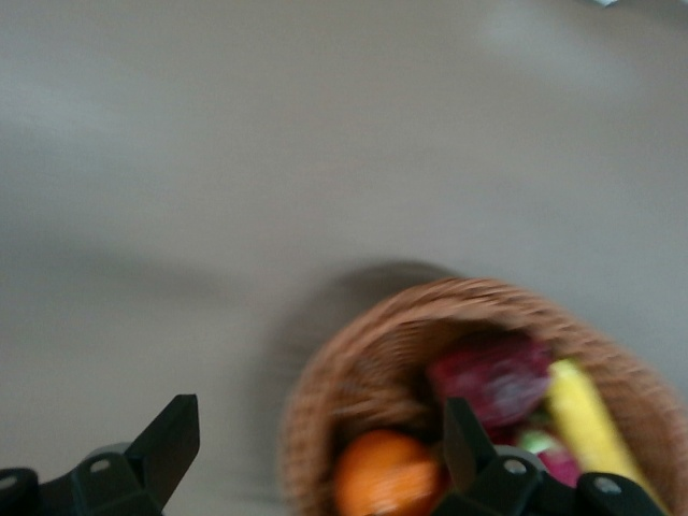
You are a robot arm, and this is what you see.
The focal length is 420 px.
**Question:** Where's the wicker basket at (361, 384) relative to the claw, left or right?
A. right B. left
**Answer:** A

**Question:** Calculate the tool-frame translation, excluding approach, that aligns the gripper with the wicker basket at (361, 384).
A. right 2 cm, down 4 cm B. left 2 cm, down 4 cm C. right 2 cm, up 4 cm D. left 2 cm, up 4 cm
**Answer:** A

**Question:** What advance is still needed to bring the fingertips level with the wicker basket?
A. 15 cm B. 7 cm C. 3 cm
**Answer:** A

